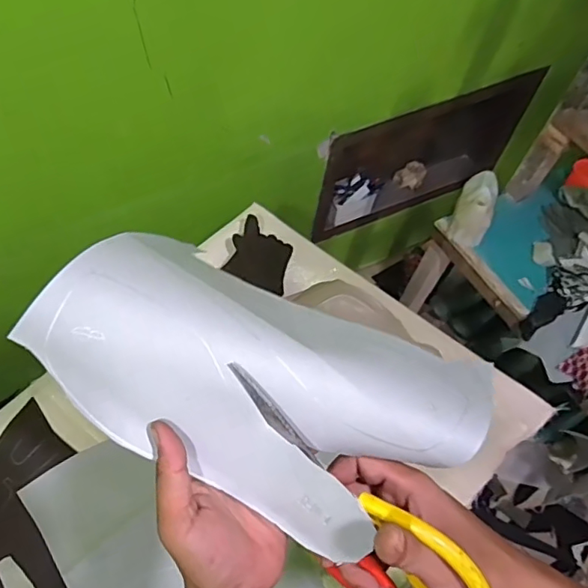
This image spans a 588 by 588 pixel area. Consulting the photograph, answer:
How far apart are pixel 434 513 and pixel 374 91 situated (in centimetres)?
110.8

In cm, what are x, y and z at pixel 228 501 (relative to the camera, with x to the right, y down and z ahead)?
(-4.4, 13.8, 34.4)

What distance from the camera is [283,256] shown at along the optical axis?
92.6cm

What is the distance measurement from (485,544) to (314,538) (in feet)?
0.340

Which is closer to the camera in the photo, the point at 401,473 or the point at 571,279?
the point at 401,473

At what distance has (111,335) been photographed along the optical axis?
319mm

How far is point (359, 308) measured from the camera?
89.4 cm

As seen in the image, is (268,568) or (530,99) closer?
(268,568)

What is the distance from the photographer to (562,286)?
1.096m

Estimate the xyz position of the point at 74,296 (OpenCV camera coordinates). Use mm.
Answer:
(-134, 3, 317)

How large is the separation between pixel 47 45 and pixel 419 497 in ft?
2.795

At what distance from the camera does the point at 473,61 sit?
1390 millimetres

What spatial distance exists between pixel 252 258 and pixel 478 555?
639 millimetres

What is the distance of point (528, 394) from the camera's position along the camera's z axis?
876mm

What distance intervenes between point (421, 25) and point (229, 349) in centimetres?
107.1

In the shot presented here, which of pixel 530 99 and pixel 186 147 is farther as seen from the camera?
pixel 530 99

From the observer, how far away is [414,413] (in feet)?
1.163

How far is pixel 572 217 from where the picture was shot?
1.225m

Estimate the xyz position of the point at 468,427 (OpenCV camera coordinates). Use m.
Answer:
(0.109, 0.088, 0.359)

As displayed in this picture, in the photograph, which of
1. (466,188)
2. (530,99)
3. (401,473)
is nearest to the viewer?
(401,473)

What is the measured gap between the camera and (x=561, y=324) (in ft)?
3.453

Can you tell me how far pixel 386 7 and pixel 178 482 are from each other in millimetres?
1051

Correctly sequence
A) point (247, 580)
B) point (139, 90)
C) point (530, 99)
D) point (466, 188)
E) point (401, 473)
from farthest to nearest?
1. point (530, 99)
2. point (466, 188)
3. point (139, 90)
4. point (401, 473)
5. point (247, 580)
